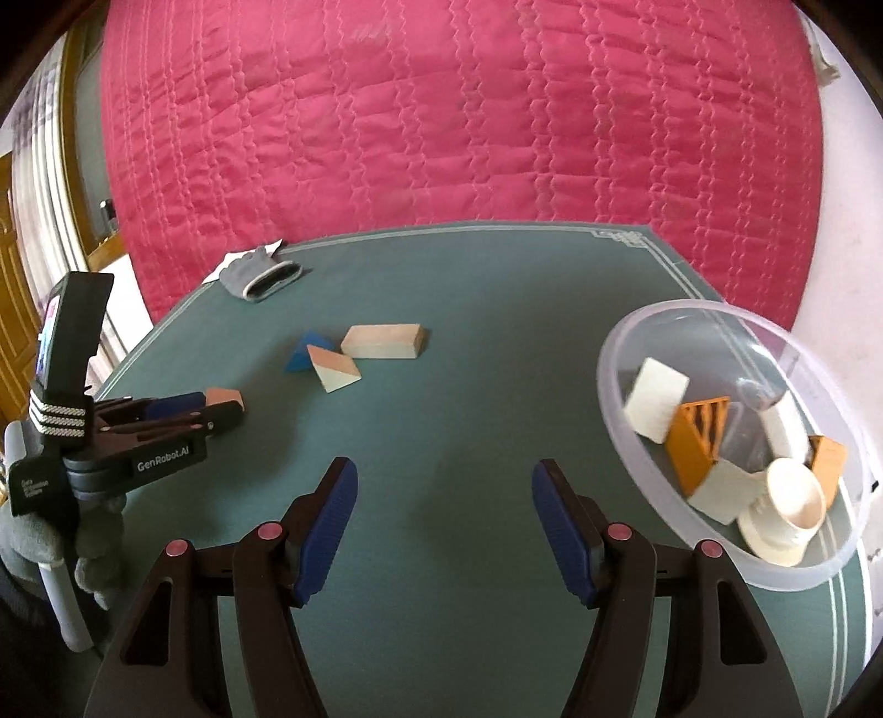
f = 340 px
Find which of the long wooden block at (366, 340) and the red quilted cloth at (255, 123) lies farther from the camera.

red quilted cloth

What's the real length of the long wooden block at (366, 340), longest dimension (meters)? Leave out the unit.

0.063

